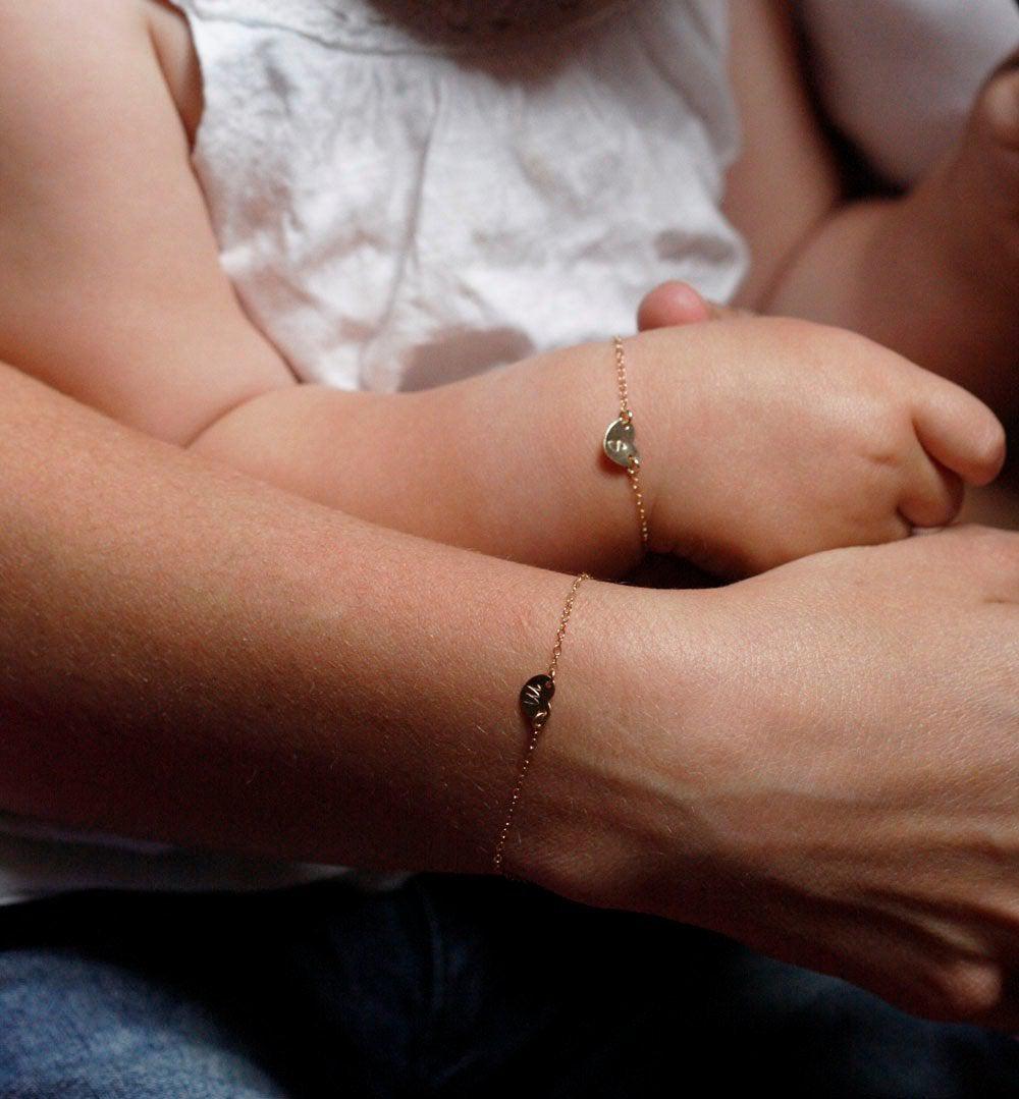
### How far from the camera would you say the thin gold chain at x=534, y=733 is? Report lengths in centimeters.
27.5 cm

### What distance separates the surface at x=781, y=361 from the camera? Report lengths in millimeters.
298 mm

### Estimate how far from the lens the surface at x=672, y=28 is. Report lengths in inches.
14.1 in

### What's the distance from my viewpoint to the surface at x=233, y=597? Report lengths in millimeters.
271 mm

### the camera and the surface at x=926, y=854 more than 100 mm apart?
yes

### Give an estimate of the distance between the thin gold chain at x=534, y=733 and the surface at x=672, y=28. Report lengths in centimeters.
17.2 cm

